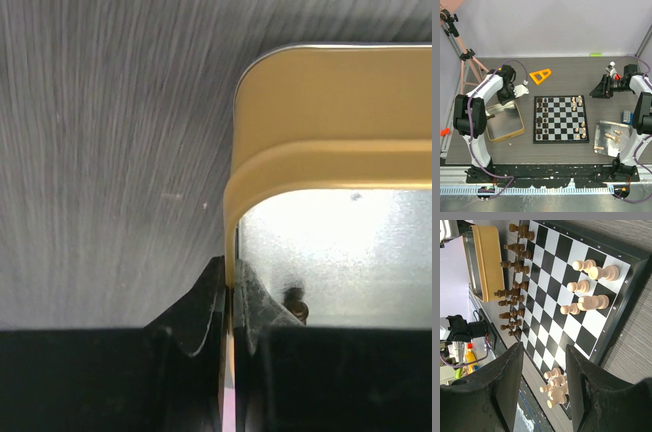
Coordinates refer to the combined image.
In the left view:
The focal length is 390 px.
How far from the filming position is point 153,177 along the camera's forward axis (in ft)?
0.634

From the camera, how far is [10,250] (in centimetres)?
25.8

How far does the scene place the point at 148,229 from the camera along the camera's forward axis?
0.224 metres

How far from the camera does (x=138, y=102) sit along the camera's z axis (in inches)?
6.44

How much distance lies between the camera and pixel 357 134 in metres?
0.089

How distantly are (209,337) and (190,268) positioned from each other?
0.565 ft

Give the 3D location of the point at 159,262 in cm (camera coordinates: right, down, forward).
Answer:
(-3.5, 2.9, 24.5)

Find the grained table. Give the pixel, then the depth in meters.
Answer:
(79,180), 0.202 meters

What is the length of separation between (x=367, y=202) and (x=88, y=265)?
0.179m

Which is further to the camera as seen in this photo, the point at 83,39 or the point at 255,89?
the point at 83,39

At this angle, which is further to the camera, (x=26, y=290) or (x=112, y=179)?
(x=26, y=290)

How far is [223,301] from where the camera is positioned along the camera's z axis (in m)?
0.099

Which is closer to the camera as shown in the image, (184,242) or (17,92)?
(17,92)

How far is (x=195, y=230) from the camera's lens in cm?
21.8

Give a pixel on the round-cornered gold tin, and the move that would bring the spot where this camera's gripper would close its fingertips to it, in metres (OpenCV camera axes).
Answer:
[412, 99], offset (0.045, -0.048, -0.054)

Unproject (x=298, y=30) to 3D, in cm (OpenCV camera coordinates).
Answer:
(2.8, -6.4, 13.3)

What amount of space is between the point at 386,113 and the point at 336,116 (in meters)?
0.012

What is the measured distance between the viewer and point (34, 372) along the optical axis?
1.28 inches

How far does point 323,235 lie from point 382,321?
92 millimetres
